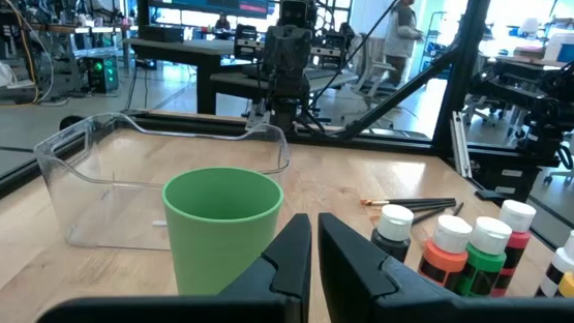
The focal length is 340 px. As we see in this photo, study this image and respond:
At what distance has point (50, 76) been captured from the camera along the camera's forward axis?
3.871m

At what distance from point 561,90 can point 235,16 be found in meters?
1.172

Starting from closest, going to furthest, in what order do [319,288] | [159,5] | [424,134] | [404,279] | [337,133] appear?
[404,279], [319,288], [337,133], [424,134], [159,5]

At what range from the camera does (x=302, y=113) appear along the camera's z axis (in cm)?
76.9

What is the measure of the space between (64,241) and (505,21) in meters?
5.208

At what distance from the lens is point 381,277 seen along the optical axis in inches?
2.54

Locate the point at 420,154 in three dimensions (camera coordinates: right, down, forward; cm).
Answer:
(30.2, -1.5, 76.6)

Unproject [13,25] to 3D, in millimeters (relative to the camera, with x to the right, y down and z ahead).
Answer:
(-2956, -1472, 3546)

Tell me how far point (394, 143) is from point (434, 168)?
108 mm

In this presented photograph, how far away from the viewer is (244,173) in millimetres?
276

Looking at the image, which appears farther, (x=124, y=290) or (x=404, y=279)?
(x=124, y=290)

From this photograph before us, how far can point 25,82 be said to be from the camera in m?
3.733

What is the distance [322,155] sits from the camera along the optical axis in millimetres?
697

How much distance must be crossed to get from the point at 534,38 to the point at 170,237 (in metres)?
4.985

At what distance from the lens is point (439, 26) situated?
13.158 ft

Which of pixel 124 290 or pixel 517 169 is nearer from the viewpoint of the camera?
pixel 124 290

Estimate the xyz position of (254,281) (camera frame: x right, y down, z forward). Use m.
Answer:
(-0.006, 0.023, 0.063)

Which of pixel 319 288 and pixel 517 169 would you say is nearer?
pixel 319 288

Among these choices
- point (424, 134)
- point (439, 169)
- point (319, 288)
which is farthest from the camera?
point (424, 134)

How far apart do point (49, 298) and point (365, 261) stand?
326 mm

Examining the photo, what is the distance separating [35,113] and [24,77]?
29.47 inches

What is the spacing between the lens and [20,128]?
2.970 meters

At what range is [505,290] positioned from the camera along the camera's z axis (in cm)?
34.2
